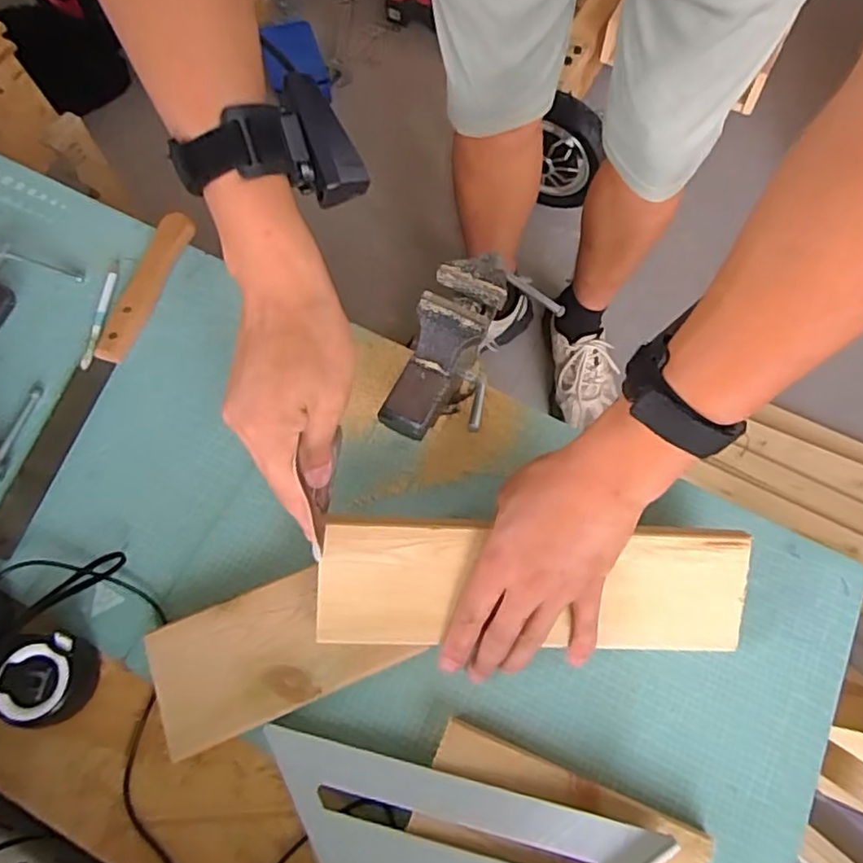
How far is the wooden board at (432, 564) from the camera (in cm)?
42.2
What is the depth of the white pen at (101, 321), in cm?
53.8
